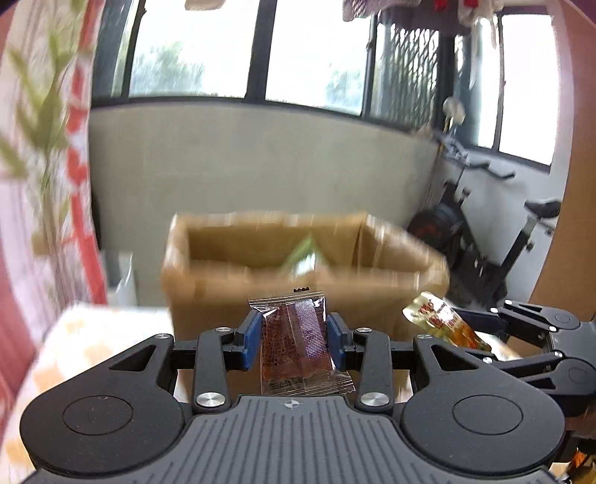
what is distance of the spot at pixel (197,163) to the camera
(in meters) Leave out the unit.
Answer:
1.30
does the spot at pixel (100,212) sit closer to the lens than the spot at pixel (384,48) does
Reply YES or NO.
Answer:
YES
I want to know how far the spot at pixel (221,142) is from the camera. (in meters) Leave out the unit.
Answer:
1.30
Given the spot at pixel (362,31) and the spot at pixel (94,143), return the one farther from the camera.
Answer:
spot at pixel (362,31)
what is distance of the spot at pixel (391,222) to the camera
(in meters) Leave out the unit.
Answer:
1.89
